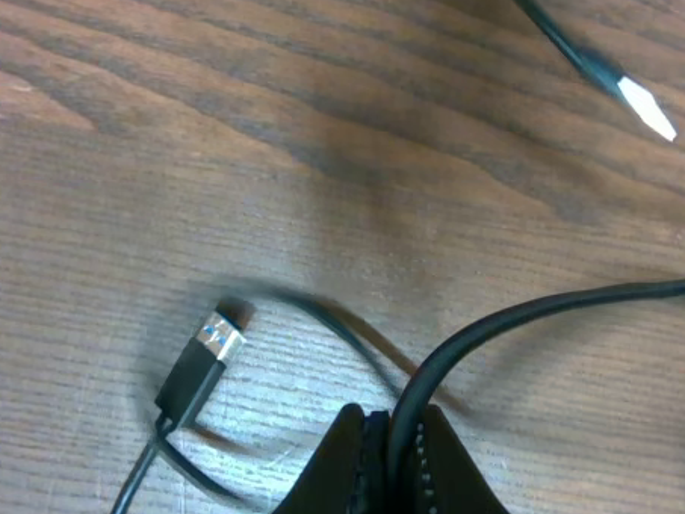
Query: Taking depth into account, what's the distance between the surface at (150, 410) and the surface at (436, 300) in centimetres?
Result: 10.8 centimeters
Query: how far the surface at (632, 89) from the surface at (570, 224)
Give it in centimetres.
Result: 5.3 centimeters
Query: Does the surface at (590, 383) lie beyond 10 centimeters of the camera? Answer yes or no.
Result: yes
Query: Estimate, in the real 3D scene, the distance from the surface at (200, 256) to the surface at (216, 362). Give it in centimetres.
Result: 3.8 centimeters
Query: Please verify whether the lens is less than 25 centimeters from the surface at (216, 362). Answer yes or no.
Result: yes
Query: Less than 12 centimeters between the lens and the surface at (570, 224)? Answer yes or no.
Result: no
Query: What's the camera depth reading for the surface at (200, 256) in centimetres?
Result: 17.5 centimeters
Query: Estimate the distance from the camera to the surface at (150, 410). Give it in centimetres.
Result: 18.0 centimeters
